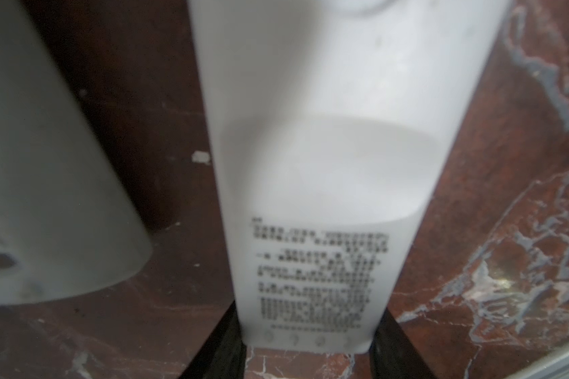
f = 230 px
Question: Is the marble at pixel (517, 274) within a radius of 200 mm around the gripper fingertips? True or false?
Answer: True.

